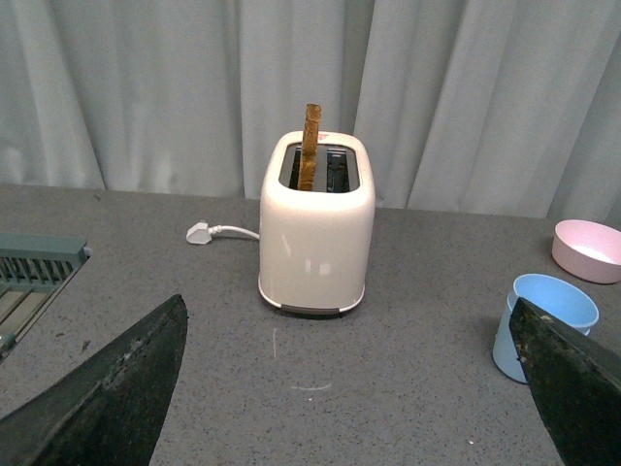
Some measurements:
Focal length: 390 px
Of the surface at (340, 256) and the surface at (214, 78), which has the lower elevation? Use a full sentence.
Of the surface at (340, 256) and the surface at (214, 78), the surface at (340, 256) is lower.
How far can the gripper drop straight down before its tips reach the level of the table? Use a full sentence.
To bring its tips level with the table, the hand must descend 11.1 in.
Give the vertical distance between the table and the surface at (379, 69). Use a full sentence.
The surface at (379, 69) is 9.8 in above the table.
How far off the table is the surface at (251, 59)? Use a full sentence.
The surface at (251, 59) is 9.8 in above the table.
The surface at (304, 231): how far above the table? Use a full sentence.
Measured up from the table, the surface at (304, 231) is at 5.1 in.
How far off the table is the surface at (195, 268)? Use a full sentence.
Relative to the table, the height of the surface at (195, 268) is 0.0 in.
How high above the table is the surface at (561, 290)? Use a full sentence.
Relative to the table, the height of the surface at (561, 290) is 3.4 in.
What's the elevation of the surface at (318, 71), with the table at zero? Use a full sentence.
Measured up from the table, the surface at (318, 71) is at 9.3 in.
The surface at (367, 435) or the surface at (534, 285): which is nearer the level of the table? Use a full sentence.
The one that's lower is the surface at (367, 435).
